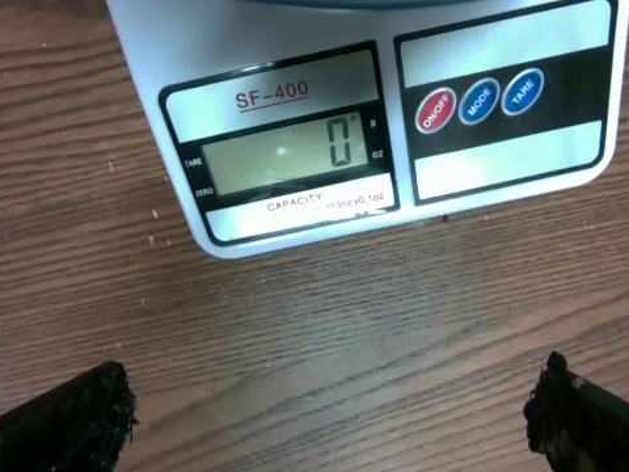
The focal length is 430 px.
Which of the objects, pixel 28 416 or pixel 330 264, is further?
pixel 330 264

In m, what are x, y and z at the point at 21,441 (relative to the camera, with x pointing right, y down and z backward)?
(-0.045, 0.032, -0.068)

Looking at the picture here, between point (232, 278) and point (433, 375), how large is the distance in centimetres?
10.0

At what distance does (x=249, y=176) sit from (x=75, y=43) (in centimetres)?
7.4

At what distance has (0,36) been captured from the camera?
5.76 inches

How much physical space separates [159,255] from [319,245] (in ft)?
0.21

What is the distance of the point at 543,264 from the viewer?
172 millimetres

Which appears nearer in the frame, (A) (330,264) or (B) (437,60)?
(B) (437,60)

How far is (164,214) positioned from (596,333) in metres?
0.19

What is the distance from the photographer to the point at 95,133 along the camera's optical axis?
0.513 feet

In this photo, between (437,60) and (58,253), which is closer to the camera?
(437,60)

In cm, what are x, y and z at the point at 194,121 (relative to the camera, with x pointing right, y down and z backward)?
(-3.7, -3.6, -13.5)

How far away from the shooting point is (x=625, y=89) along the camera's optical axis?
14.9 centimetres

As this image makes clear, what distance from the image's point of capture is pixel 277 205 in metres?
0.15

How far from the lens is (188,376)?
0.19 meters

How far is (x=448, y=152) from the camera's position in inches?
5.57

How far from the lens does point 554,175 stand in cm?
14.5

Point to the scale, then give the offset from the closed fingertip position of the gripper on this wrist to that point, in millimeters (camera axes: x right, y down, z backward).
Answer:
(510, 147), offset (62, -64, -46)
